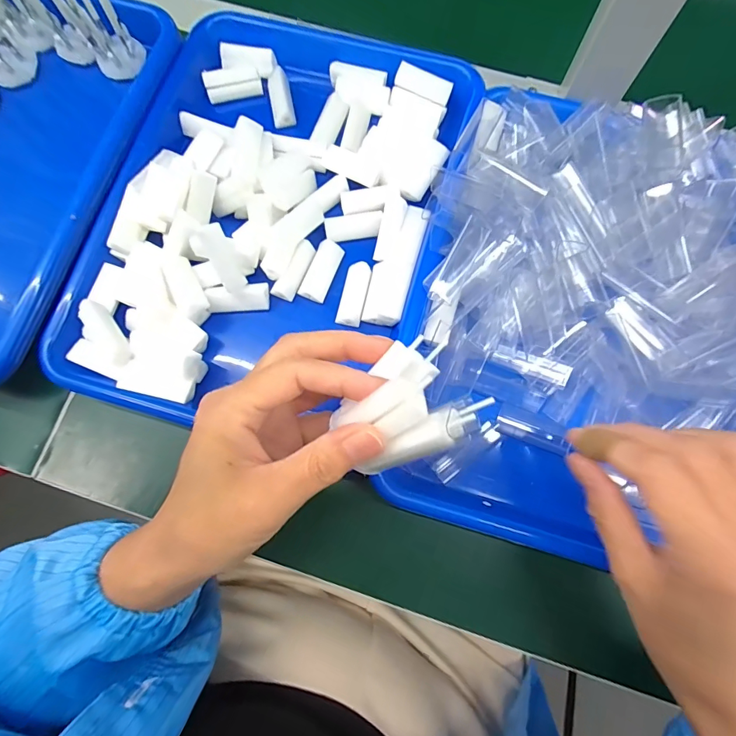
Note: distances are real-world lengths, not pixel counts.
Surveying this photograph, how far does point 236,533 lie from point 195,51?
0.381m

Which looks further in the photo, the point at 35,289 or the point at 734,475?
the point at 35,289

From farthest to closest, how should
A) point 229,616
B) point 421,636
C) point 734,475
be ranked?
point 421,636 → point 229,616 → point 734,475

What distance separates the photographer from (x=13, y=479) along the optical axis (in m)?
1.053

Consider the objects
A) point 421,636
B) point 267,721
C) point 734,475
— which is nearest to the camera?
point 734,475

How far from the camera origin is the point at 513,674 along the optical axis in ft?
1.280

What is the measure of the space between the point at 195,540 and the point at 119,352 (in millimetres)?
161

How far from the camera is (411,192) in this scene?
0.317 metres

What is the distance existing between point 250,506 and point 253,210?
8.43 inches

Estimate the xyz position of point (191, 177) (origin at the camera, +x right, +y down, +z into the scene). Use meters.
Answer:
(-0.127, -0.137, 0.300)

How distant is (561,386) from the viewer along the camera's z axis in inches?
11.10

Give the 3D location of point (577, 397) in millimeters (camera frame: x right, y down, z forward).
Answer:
(146, 20, 284)

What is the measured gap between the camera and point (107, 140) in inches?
12.08

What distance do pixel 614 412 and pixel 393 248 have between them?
19.7cm

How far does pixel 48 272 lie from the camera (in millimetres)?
293

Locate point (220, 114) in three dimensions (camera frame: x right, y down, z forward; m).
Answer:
(-0.128, -0.220, 0.363)

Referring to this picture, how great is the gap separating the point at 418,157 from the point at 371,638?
0.384 m

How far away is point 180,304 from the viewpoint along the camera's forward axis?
0.968ft

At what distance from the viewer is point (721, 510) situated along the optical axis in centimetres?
16.9

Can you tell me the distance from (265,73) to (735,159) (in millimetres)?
364

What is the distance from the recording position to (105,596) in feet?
0.652

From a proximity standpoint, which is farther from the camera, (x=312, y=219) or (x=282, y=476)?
(x=312, y=219)

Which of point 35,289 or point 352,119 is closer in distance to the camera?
point 35,289
